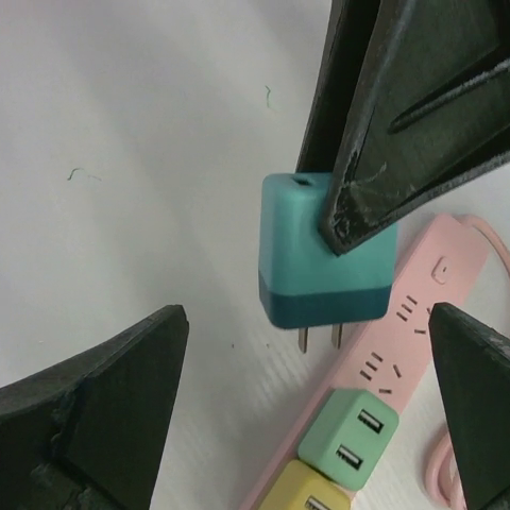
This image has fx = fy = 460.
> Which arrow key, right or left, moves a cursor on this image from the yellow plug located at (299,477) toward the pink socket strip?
Right
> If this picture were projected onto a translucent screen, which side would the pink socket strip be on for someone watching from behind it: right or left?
Left
